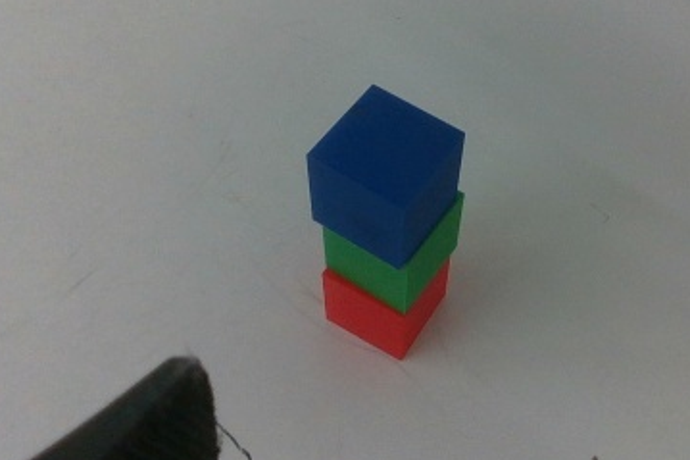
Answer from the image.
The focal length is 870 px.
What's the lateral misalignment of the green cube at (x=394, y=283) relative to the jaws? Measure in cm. Roughly 2.6 centimetres to the left.
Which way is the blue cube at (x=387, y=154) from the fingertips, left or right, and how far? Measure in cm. Something like 2.7 centimetres to the left.
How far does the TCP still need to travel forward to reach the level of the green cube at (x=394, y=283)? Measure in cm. Close to 27.5 centimetres.
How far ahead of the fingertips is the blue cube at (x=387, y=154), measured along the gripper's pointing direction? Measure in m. Roughly 0.250 metres ahead of the tips.
